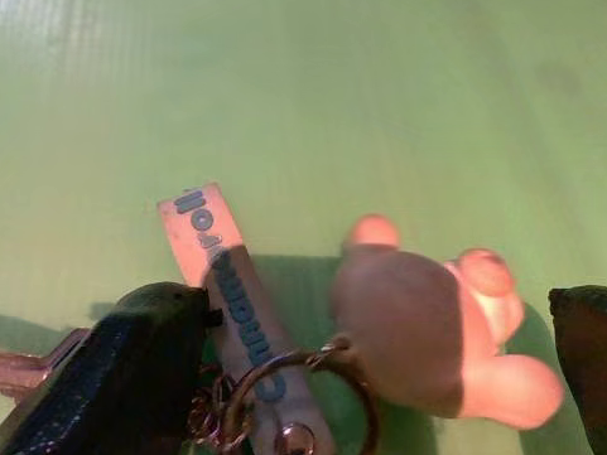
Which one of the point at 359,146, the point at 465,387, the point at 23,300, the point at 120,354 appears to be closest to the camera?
the point at 120,354

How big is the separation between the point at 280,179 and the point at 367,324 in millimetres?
52

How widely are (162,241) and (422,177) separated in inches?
2.77

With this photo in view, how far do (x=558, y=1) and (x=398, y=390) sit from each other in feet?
0.559

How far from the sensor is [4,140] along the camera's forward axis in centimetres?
13.6

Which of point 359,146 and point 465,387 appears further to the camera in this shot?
point 359,146

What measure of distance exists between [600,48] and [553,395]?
0.140 m

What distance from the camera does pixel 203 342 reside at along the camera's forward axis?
0.103m

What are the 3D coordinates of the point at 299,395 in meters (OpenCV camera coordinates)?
(-0.001, 0.032, 0.097)

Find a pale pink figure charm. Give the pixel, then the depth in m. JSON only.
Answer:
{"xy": [425, 325], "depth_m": 0.094}

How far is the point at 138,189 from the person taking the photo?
0.129 m

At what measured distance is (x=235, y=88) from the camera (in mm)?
152

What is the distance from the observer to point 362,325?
97 millimetres

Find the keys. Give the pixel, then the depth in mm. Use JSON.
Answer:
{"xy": [299, 420], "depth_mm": 95}

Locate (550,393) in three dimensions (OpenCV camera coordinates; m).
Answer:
(0.047, 0.032, 0.093)

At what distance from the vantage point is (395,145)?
146 mm

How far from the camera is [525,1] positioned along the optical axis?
0.618 feet

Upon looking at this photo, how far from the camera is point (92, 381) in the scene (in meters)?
0.066

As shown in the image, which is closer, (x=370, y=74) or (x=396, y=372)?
(x=396, y=372)

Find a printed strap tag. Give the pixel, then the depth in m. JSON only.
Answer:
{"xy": [237, 320], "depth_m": 0.107}
